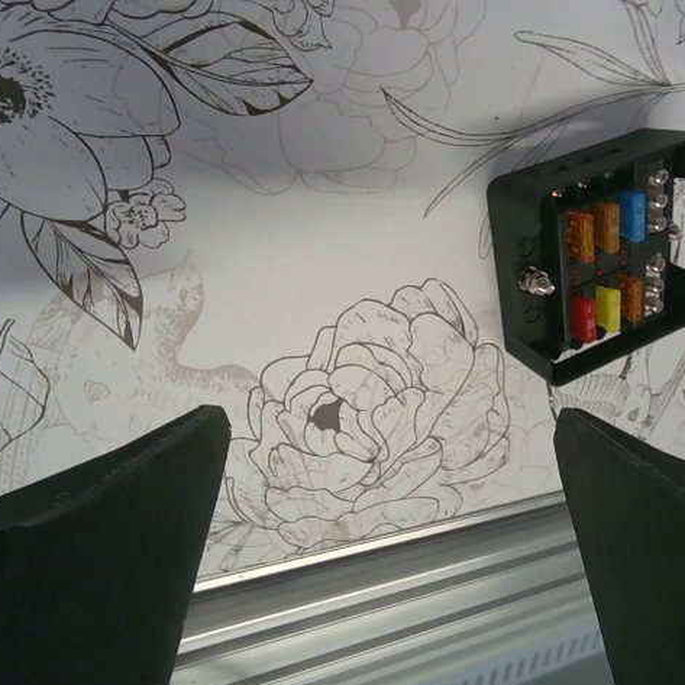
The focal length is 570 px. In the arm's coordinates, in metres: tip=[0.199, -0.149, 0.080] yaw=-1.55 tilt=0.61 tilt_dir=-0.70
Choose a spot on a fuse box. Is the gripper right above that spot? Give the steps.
Fuse box: pixel (601, 261)
Where the gripper would land: (293, 320)
Gap right in the image: about 0.121 m
Gap up in the image: about 0.014 m
Image right, in the arm's axes = (cos(yaw), sin(yaw)) = (cos(-1.55), sin(-1.55)) = (0.021, -1.000)
Image up, in the arm's axes = (-sin(yaw), cos(yaw)) = (1.000, 0.021)
Move = gap right * image right + gap up * image up = 0.121 * (0.021, -1.000) + 0.014 * (1.000, 0.021) = (0.017, -0.121) m
Target = tip + move = (0.199, -0.149) + (0.017, -0.121) = (0.216, -0.270) m
Distance to move = sqrt(0.017^2 + (-0.121)^2) = 0.122 m
Lined up (within 0.02 m)? 0.122 >= 0.02, so no
